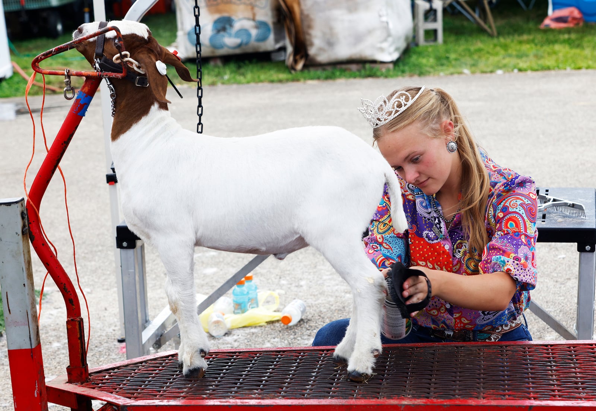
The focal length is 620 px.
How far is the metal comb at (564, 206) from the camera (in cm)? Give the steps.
Endpoints: (538, 202), (584, 209)
Real span: about 18.9 cm
Apparent span = sqrt((584 - 538)^2 + (209 - 202)^2) = 47 px
Depth = focal length * real span / apparent span = 620 * 18.9 / 47 = 249.3 cm
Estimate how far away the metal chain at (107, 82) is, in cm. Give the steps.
Endpoints: (94, 57), (114, 115)
Real span: about 15.8 cm
Apparent span = sqrt((114 - 94)^2 + (115 - 57)^2) = 61 px
Depth = focal length * real span / apparent span = 620 * 15.8 / 61 = 160.6 cm
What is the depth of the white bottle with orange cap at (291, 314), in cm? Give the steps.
Endpoints: (282, 323), (303, 302)
Real span: about 16.3 cm
Apparent span = sqrt((303 - 282)^2 + (323 - 302)^2) = 30 px
Depth = focal length * real span / apparent span = 620 * 16.3 / 30 = 336.9 cm
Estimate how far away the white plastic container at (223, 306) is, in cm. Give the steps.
Endpoints: (213, 308), (233, 308)
Real span: about 11.5 cm
Apparent span = 233 - 213 = 20 px
Depth = focal length * real span / apparent span = 620 * 11.5 / 20 = 356.5 cm
